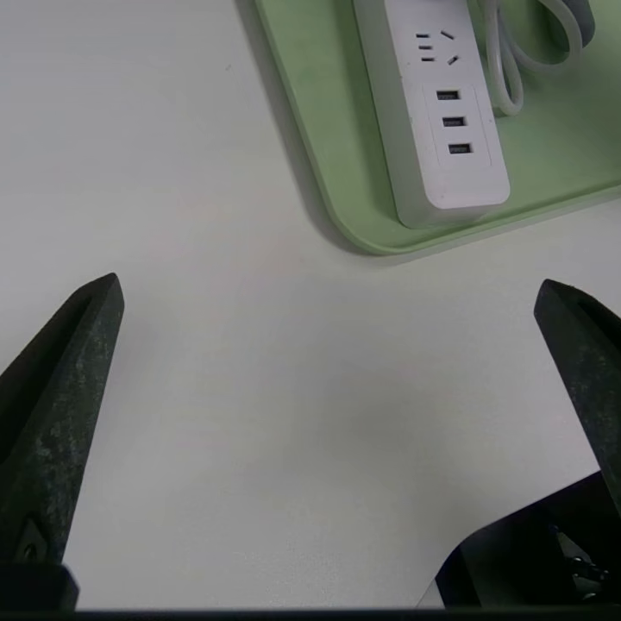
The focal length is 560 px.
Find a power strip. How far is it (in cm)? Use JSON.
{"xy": [442, 143], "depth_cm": 26.6}
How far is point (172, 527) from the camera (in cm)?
23.8
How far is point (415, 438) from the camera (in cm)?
27.4
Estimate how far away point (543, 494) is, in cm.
28.8
